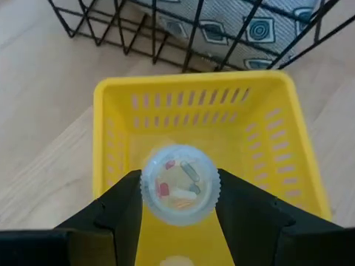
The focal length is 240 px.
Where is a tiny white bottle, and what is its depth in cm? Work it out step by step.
Pixel: (180, 181)
Endpoints: (180, 145), (180, 225)
Span in the image = 225 - 145 = 80 px
Physical span ≈ 3.2 cm
Distance from the camera = focal length × physical span / span in the image = 240 × 3.2 / 80 = 9.6 cm
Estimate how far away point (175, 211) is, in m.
0.094
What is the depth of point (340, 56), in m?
0.201
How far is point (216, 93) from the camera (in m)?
0.140
